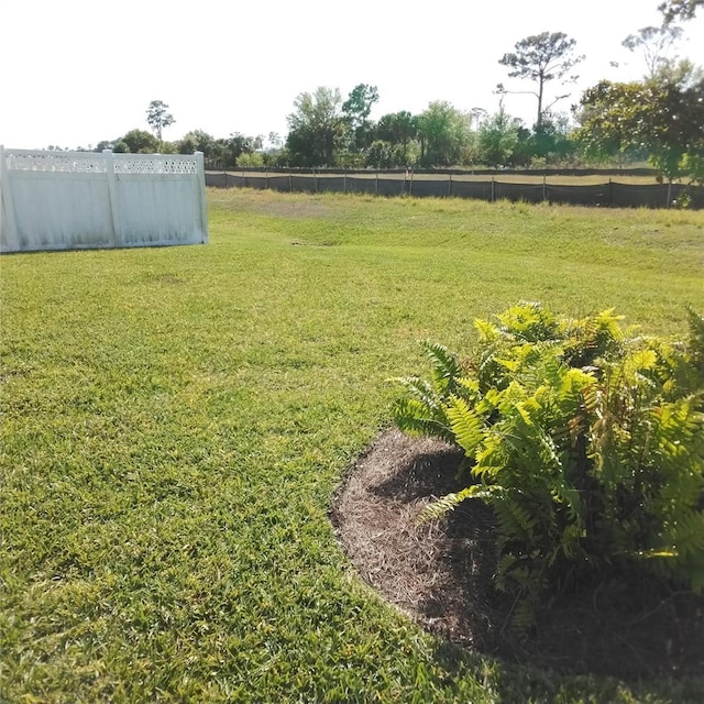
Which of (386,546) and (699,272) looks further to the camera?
(699,272)

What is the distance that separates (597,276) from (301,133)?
1723 inches

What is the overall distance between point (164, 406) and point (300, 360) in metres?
1.34

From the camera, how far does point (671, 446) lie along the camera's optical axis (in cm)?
196

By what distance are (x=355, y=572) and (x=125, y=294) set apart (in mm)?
5719

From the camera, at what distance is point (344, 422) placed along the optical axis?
369 centimetres

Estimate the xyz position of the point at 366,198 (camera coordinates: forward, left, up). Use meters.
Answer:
(22.84, -0.59, 6.11)

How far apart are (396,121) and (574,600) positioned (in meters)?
56.4

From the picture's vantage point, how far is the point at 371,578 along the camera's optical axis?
7.69ft

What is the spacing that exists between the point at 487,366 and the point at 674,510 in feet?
3.94

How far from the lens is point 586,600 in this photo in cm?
207

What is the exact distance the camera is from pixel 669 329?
5984 mm

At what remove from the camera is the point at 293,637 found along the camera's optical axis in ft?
6.66

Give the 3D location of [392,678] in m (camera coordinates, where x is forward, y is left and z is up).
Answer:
(1.88, -0.13, -1.07)

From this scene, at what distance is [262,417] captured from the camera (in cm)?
375

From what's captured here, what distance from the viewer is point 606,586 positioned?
2055 millimetres

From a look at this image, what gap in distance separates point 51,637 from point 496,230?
15.0 metres

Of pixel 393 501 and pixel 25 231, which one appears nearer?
pixel 393 501

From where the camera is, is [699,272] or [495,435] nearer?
[495,435]

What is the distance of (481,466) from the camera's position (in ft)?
7.52

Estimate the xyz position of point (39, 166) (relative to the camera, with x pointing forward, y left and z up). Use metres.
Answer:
(10.99, 5.99, 3.55)

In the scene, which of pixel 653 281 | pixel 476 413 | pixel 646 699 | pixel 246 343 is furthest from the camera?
pixel 653 281

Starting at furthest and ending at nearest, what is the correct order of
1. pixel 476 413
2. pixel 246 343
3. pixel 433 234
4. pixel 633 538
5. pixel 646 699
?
pixel 433 234
pixel 246 343
pixel 476 413
pixel 633 538
pixel 646 699
